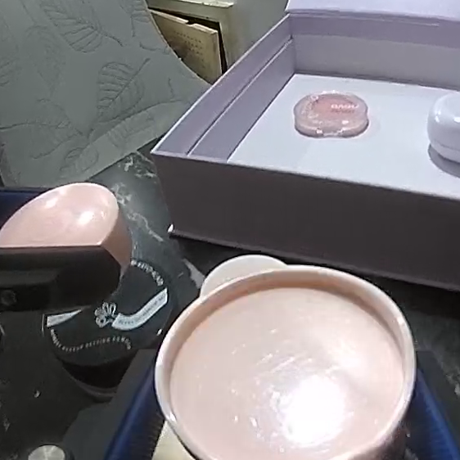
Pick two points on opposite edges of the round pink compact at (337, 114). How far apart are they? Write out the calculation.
True size ≈ 5.5 cm
Endpoints: (294, 114), (367, 114)
Apparent size = 367 − 294 = 73 px
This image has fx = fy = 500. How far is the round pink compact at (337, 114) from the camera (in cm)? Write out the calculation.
Distance from the camera = focal length × true size ÷ apparent size = 500 × 5.5 ÷ 73 = 37.7 cm
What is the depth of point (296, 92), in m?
0.420
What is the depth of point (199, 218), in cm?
28.9
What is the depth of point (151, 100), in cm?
93.9
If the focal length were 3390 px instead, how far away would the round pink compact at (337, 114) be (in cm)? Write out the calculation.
Distance from the camera = focal length × true size ÷ apparent size = 3390 × 5.5 ÷ 73 = 255.4 cm
